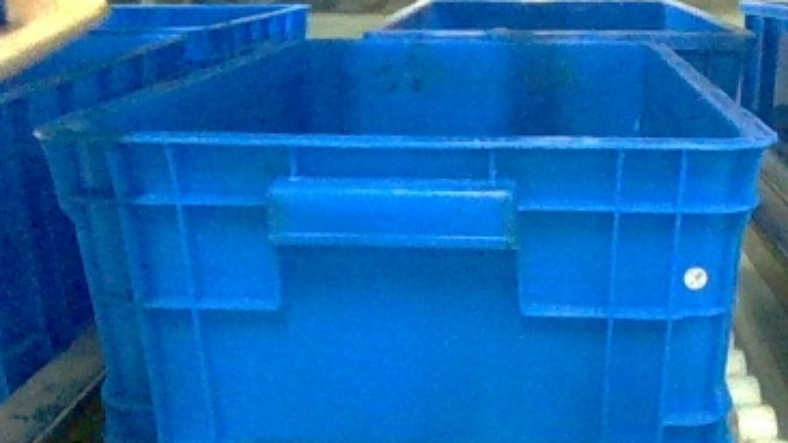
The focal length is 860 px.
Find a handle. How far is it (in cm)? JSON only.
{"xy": [332, 211], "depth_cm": 35.7}
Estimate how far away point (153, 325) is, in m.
0.40
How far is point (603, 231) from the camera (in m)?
0.37
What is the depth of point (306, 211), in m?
0.36
